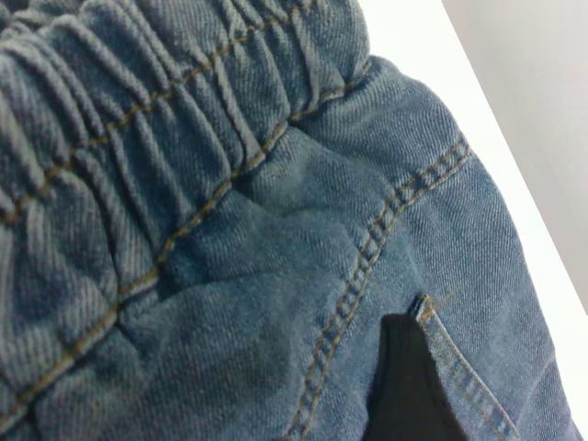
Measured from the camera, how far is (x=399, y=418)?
0.087 metres

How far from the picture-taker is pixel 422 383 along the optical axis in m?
0.097

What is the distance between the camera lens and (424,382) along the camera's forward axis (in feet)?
0.320

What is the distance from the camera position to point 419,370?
0.332 ft

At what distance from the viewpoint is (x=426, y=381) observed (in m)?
0.098

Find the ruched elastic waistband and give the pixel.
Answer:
(138,157)
